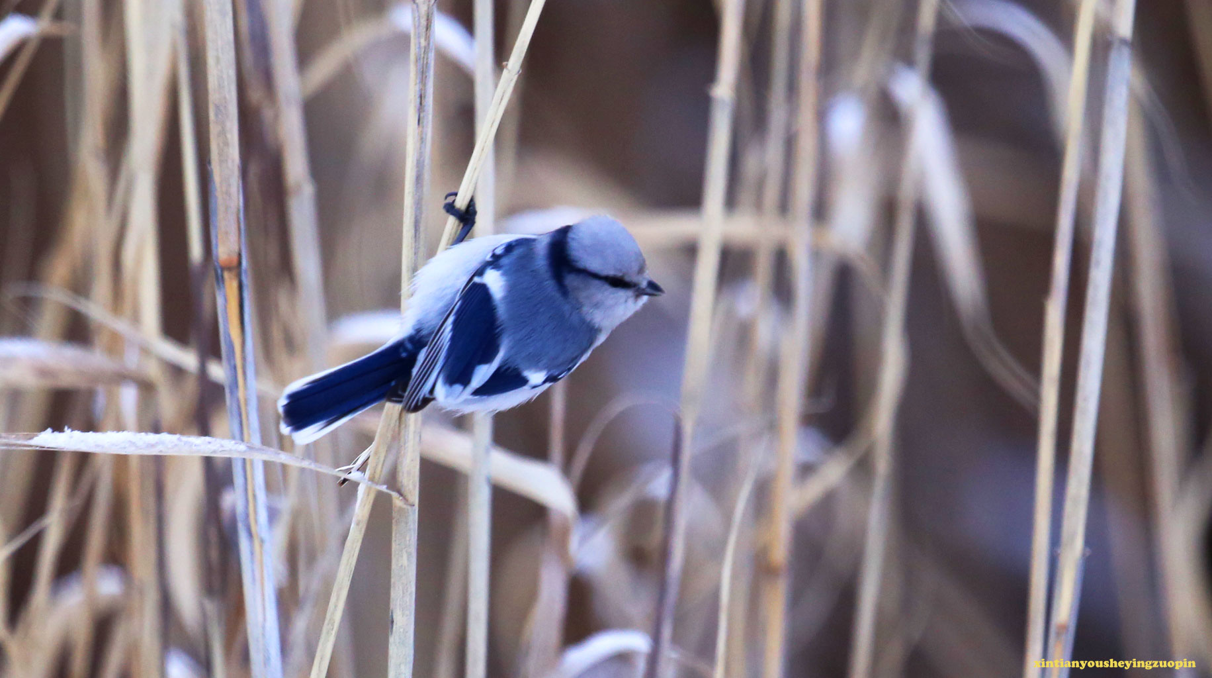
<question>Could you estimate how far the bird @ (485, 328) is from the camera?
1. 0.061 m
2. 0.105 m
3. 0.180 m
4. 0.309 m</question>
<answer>4.</answer>
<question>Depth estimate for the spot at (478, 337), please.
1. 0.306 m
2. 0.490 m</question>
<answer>1.</answer>
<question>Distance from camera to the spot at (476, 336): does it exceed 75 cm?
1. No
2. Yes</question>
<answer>1.</answer>
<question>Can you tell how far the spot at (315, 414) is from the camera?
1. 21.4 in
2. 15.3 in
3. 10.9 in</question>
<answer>3.</answer>
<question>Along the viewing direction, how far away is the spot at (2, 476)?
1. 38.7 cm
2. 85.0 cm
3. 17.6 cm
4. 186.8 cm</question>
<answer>1.</answer>
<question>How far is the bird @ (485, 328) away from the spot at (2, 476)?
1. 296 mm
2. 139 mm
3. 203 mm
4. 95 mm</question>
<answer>3.</answer>
